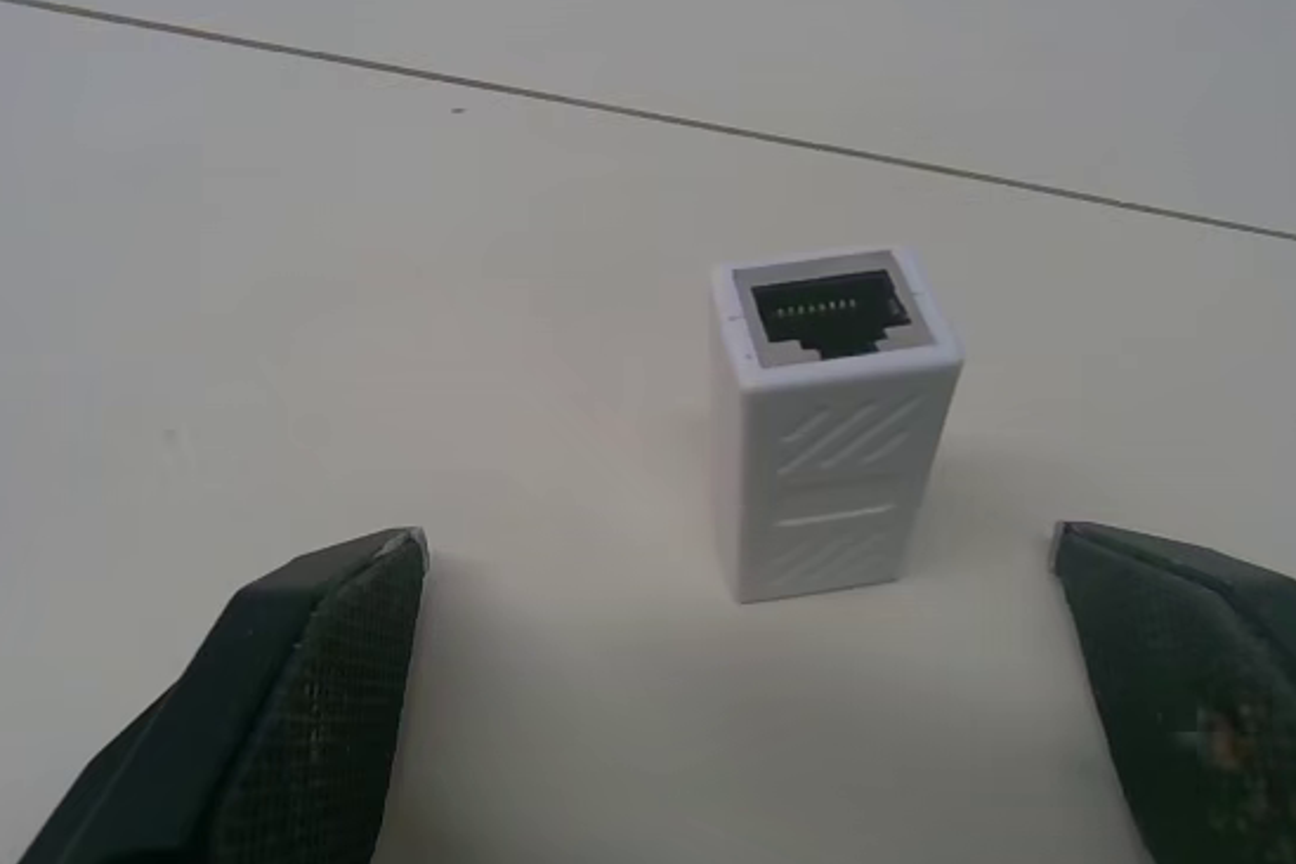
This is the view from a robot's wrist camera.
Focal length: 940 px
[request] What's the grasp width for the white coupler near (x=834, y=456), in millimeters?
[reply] 19 millimeters.
